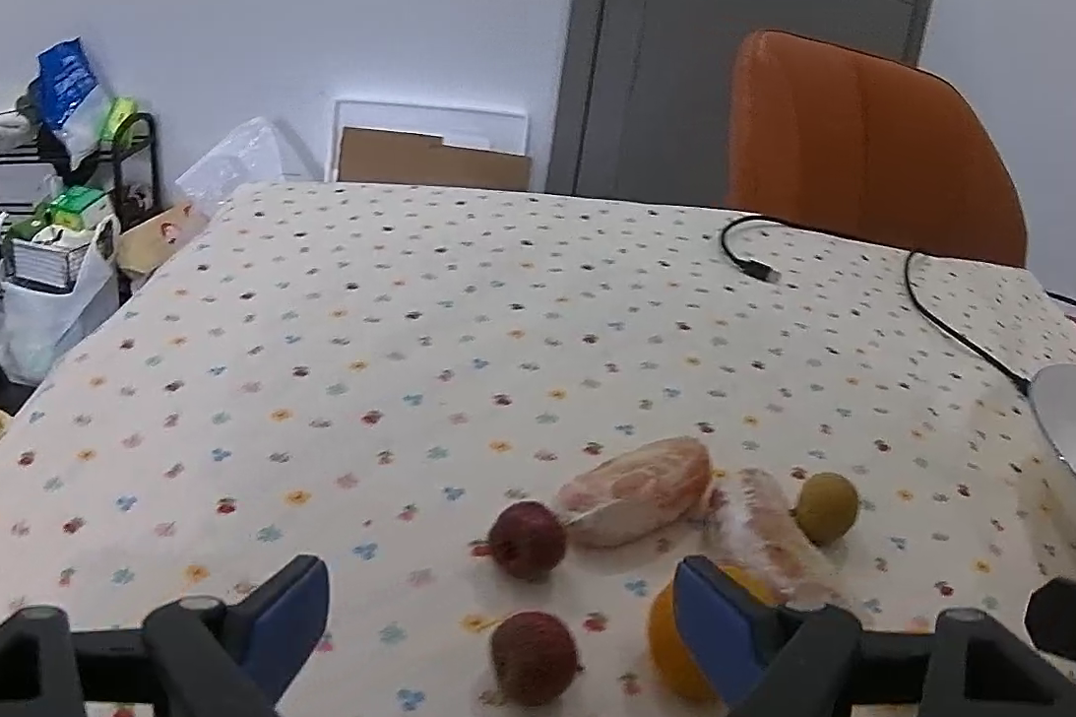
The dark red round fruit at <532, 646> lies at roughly 18.5 cm from the camera.
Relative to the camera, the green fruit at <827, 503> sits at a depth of 25.0 cm.
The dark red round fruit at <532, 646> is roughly 2.3 cm across.
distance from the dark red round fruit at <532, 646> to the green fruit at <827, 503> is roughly 13.2 cm
